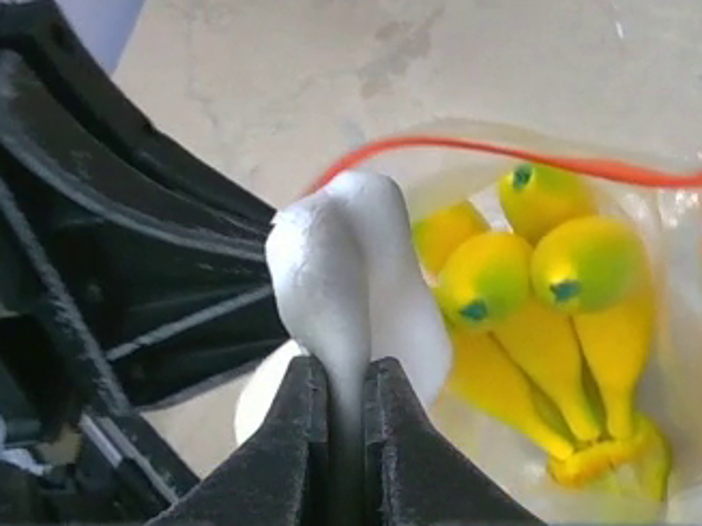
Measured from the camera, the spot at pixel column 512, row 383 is 38.5 centimetres away.
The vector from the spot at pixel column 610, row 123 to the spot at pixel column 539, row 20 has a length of 8.0 centimetres.
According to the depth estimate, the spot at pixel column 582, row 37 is 46.3 centimetres from the camera.
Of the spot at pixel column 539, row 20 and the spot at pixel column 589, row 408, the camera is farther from the spot at pixel column 539, row 20.
